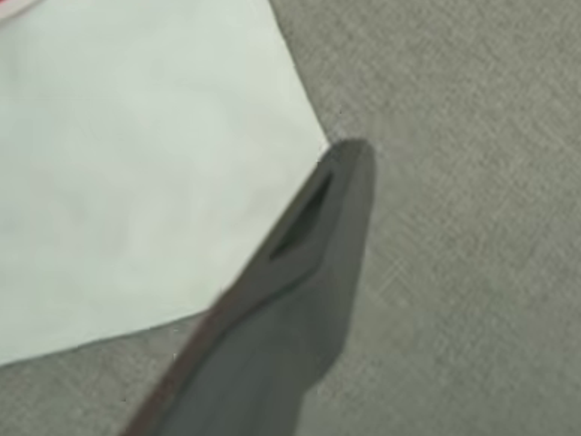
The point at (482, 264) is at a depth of 8.8 inches.
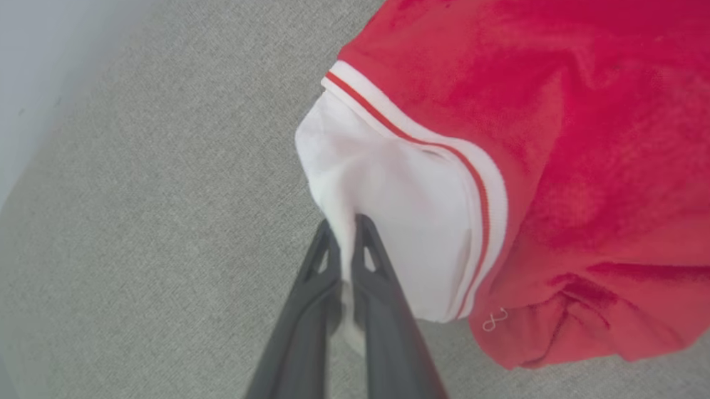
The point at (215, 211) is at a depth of 8.6 inches.
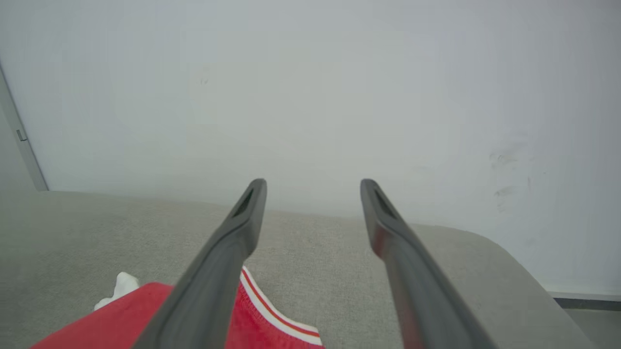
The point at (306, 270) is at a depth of 12.6 inches.
